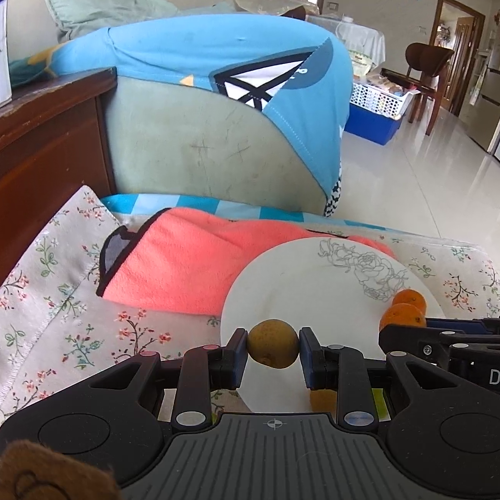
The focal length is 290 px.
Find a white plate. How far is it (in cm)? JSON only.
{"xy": [336, 287], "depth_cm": 26.3}
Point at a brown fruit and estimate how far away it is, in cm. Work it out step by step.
Position in the image: (272, 340)
Endpoints: (266, 365), (281, 320)
Size in pixels = √((281 - 266)² + (365 - 320)²) = 47 px
Physical size ≈ 2.3 cm
Depth = focal length × physical size / size in pixels = 290 × 2.3 / 47 = 14.2 cm
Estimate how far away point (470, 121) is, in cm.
250.7
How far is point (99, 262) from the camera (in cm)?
27.1
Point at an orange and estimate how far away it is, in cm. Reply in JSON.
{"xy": [409, 295], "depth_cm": 23.4}
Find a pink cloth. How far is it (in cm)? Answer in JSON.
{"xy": [184, 266], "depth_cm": 24.0}
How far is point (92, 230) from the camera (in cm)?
28.5
